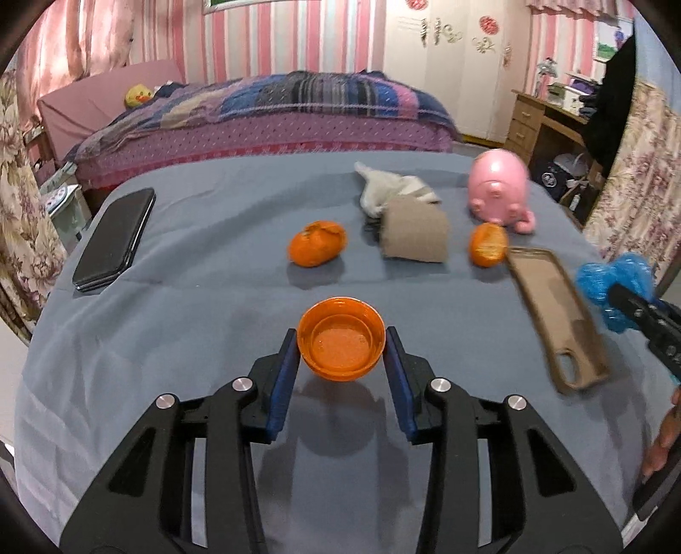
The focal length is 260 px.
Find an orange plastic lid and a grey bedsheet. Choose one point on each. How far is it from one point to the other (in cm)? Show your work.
Orange plastic lid: pixel (341, 333), depth ≈ 11.8 cm
Grey bedsheet: pixel (211, 295), depth ≈ 17.7 cm
Offset in the image plane ≈ 9.6 cm
Depth offset = 17.7 − 11.8 = 5.9 cm
Straight-line distance = √(offset in the image plane² + depth offset²) = √(9.6² + 5.9²) = 11.3 cm
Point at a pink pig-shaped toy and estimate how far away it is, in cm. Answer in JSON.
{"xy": [497, 180], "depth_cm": 22.4}
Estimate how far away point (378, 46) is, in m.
1.990
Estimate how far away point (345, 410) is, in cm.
12.7
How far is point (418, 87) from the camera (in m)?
1.919
